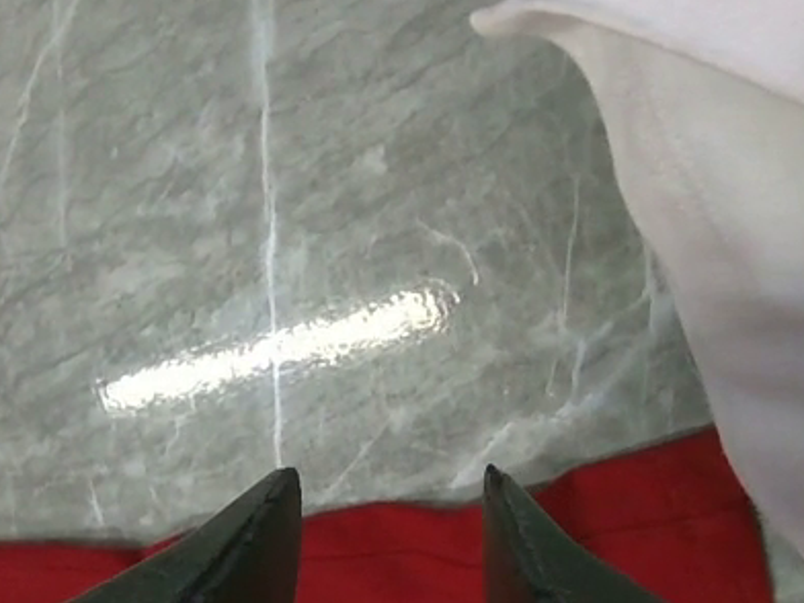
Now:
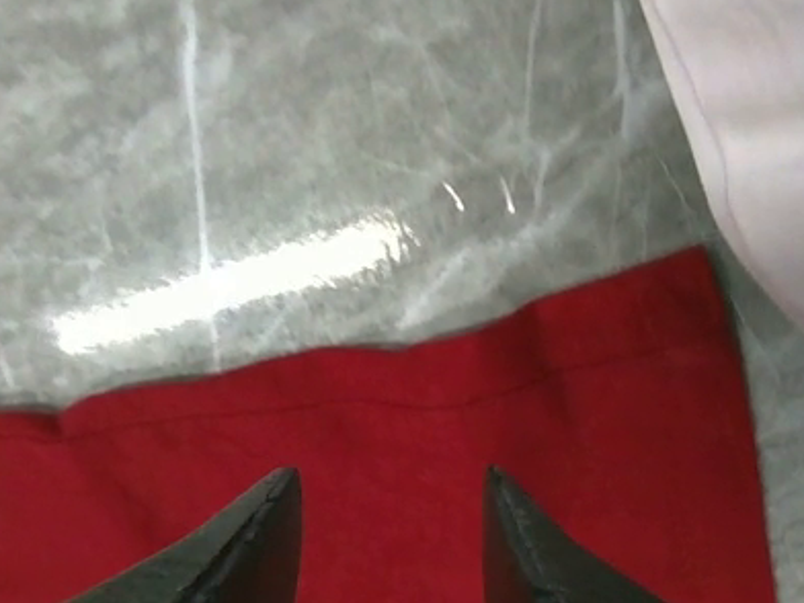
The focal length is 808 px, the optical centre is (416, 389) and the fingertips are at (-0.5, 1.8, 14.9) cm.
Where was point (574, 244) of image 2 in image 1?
[607, 422]
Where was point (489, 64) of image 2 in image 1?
[532, 267]
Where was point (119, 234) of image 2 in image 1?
[203, 397]
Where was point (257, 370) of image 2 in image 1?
[321, 519]
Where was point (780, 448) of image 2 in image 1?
out of view
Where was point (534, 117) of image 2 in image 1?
[571, 313]
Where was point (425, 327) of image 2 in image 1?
[473, 488]
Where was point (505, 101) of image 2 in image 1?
[546, 298]
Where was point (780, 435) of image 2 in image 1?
[795, 596]
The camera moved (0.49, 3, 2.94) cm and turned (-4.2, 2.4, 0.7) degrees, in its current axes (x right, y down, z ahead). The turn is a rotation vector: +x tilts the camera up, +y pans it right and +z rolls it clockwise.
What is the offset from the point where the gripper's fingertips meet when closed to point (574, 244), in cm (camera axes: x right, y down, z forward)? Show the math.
Match in image 1: (607, 422)
Lens distortion: small
Without the rotation = (607, 422) rotated by (4.2, -2.4, -0.7) degrees = (572, 361)
Shift in y = 361 − 244 = 117 px
Pixels from centre = 361 − 389 = -28 px
Depth = (focal length × move down − pixels from centre × move ahead) ÷ shift = (808 × 3 − (-28) × 2.94) ÷ 117 = (2424 − (-82.32)) ÷ 117 = 2506.32 ÷ 117 = 21.4 cm
Right of the camera = (x − centre x) × depth ÷ focal length = (574 − 416) × 21.4 ÷ 808 = 4.2 cm
Down from the camera = (y − centre y) × depth ÷ focal length = (244 − 389) × 21.4 ÷ 808 = -3.8 cm
From the fingertips = (right, down, depth) − fingertips = (4.2, -3.8, 21.4) − (-0.5, 1.8, 14.9) = (4.7, -5.6, 6.5) cm
If I closed now, would that point be between the fingertips? no
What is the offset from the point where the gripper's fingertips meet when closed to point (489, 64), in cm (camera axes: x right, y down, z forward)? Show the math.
Match in image 1: (532, 267)
Lens distortion: small
Without the rotation = (532, 267) rotated by (4.2, -2.4, -0.7) degrees = (497, 205)
Shift in y = 205 − 64 = 141 px
Pixels from centre = 205 − 389 = -184 px
Depth = (focal length × move down − pixels from centre × move ahead) ÷ shift = (808 × 3 − (-184) × 2.94) ÷ 141 = (2424 − (-540.96)) ÷ 141 = 2964.96 ÷ 141 = 21.0 cm
Right of the camera = (x − centre x) × depth ÷ focal length = (489 − 416) × 21.0 ÷ 808 = 1.9 cm
Down from the camera = (y − centre y) × depth ÷ focal length = (64 − 389) × 21.0 ÷ 808 = -8.4 cm
From the fingertips = (right, down, depth) − fingertips = (1.9, -8.4, 21.0) − (-0.5, 1.8, 14.9) = (2.4, -10.2, 6.1) cm
If I closed now, would that point be between the fingertips? no
